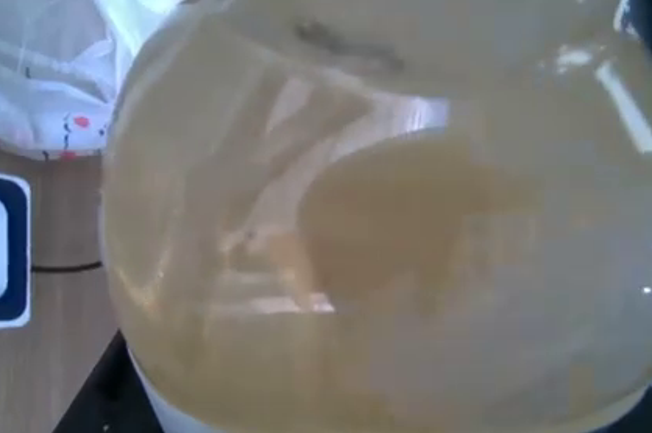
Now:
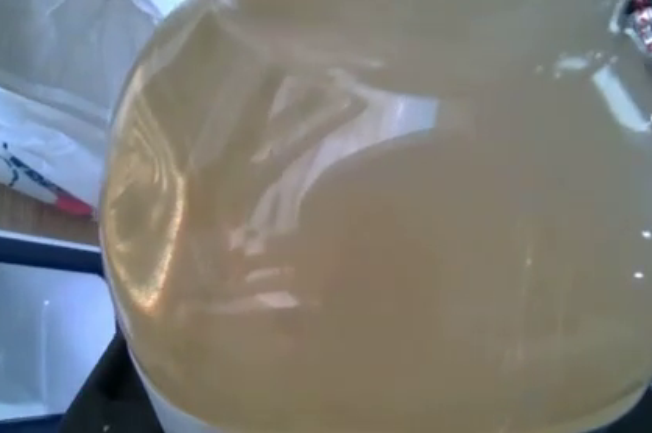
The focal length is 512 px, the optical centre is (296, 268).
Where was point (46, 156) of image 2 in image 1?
out of view
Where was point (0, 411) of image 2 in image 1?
out of view
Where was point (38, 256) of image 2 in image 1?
out of view
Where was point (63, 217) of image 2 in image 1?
out of view
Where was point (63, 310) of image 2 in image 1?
out of view
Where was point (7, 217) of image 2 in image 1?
out of view
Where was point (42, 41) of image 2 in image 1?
out of view
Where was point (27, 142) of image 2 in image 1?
out of view
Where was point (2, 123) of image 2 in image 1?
out of view
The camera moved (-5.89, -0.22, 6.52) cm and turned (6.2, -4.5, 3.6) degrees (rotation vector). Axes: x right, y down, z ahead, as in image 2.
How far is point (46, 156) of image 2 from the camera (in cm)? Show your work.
In image 1: out of view, so can't triangulate
Depth ≈ 25.6 cm
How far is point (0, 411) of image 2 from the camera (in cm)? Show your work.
In image 1: out of view, so can't triangulate
Depth ≈ 19.6 cm
